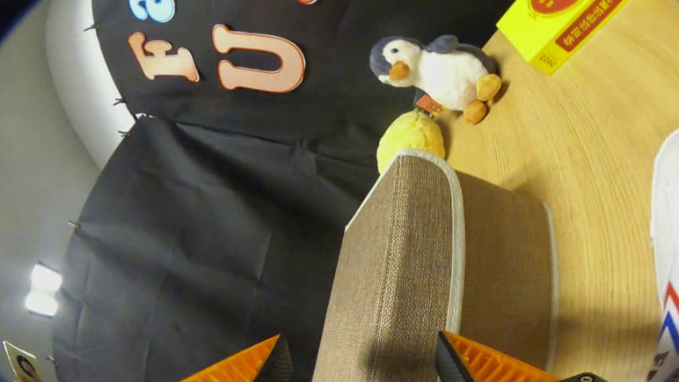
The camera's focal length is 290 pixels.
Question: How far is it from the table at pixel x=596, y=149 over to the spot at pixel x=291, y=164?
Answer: ~40 inches

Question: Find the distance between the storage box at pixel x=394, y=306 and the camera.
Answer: ~6 inches

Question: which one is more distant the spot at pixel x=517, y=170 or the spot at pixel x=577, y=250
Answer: the spot at pixel x=517, y=170

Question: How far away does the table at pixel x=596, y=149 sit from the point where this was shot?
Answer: ~8 inches

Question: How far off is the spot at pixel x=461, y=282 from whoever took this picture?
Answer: ~6 inches

